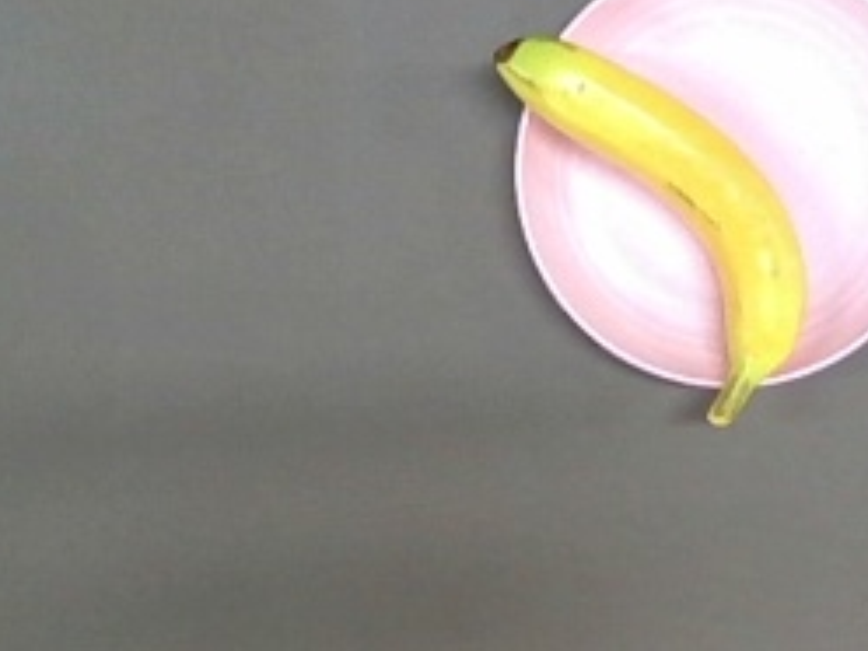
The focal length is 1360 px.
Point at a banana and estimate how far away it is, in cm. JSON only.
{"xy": [575, 89], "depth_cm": 57.6}
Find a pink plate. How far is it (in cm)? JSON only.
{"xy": [754, 36], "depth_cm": 62.1}
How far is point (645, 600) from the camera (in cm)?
67.1
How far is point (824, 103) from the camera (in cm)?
62.6
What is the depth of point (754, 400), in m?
0.655
